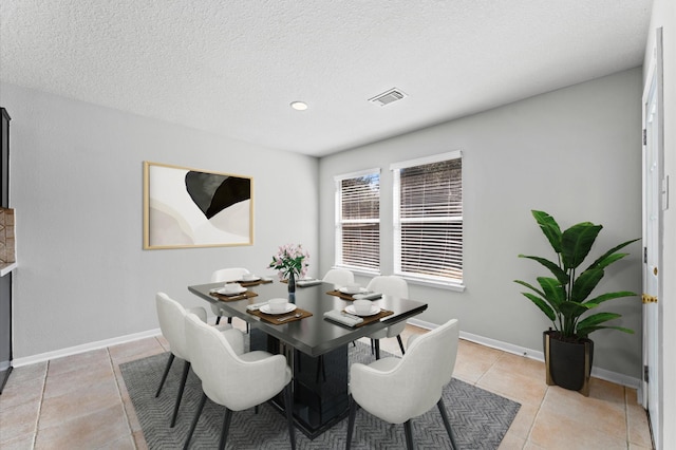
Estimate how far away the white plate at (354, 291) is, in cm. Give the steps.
Endpoints: (337, 290), (367, 291)
Physical size ≈ 25.0 cm
Apparent size = √((367 - 337)² + (291 - 290)²) = 30 px
Focal length ≈ 290 px
Depth = focal length × physical size / apparent size = 290 × 25.0 / 30 = 241.7 cm
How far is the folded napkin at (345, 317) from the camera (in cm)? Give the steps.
Endpoints: (325, 312), (359, 324)
Physical size ≈ 21.9 cm
Apparent size = √((359 - 325)² + (324 - 312)²) = 36 px
Depth = focal length × physical size / apparent size = 290 × 21.9 / 36 = 176.4 cm
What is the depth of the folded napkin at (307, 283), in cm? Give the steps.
Endpoints: (295, 283), (321, 282)
Physical size ≈ 25.9 cm
Apparent size = √((321 - 295)² + (283 - 282)²) = 26 px
Depth = focal length × physical size / apparent size = 290 × 25.9 / 26 = 288.9 cm
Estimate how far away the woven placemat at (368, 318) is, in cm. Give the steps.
Endpoints: (343, 313), (392, 311)
Physical size ≈ 30.8 cm
Apparent size = √((392 - 343)² + (313 - 311)²) = 49 px
Depth = focal length × physical size / apparent size = 290 × 30.8 / 49 = 182.3 cm
